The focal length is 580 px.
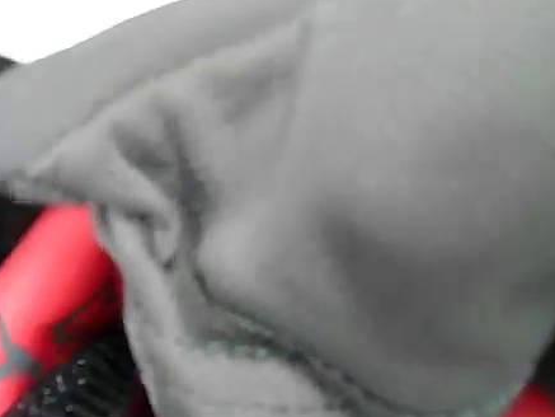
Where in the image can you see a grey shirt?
[337, 234]

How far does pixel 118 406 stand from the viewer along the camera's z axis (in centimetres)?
9.1

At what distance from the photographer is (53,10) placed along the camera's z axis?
0.490 feet

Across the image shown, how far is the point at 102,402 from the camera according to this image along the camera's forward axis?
0.091 metres

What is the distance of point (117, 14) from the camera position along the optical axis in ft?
0.497

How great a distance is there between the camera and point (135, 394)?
9.5cm
